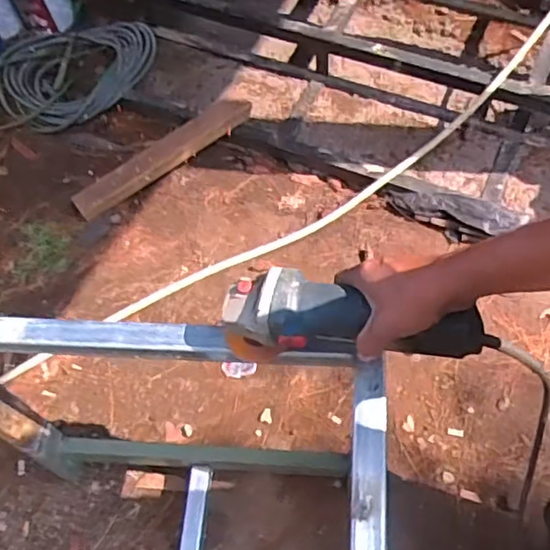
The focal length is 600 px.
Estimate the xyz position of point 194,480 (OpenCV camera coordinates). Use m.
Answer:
(-0.149, 0.379, 1.108)

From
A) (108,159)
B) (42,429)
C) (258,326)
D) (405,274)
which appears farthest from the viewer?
(108,159)

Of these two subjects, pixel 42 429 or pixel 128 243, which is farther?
pixel 128 243

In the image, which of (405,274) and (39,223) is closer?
(405,274)

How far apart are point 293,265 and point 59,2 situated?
3.776 ft

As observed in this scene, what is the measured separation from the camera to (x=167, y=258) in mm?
1469

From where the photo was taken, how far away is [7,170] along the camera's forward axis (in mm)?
1626

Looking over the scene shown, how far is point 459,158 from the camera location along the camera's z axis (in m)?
1.51

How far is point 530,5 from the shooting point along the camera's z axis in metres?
1.82

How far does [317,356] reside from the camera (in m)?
0.67

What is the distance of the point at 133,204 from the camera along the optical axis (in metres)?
1.55

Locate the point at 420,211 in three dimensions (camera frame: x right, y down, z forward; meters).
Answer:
(0.353, -0.154, 1.465)

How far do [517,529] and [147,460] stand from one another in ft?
2.26

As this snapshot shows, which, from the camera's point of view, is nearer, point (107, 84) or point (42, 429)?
point (42, 429)

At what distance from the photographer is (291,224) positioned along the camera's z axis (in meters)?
1.52

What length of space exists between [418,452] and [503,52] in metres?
1.21

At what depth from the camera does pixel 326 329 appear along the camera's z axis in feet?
1.90

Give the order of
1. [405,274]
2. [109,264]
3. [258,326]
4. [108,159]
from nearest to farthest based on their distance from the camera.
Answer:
[405,274] < [258,326] < [109,264] < [108,159]

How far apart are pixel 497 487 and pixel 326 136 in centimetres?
93.6

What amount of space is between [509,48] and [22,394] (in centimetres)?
158.9

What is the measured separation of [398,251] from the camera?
4.779 feet

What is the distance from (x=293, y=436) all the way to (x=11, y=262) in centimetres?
80.6

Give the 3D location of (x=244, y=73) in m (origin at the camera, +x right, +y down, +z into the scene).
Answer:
(-0.087, -0.569, 1.715)
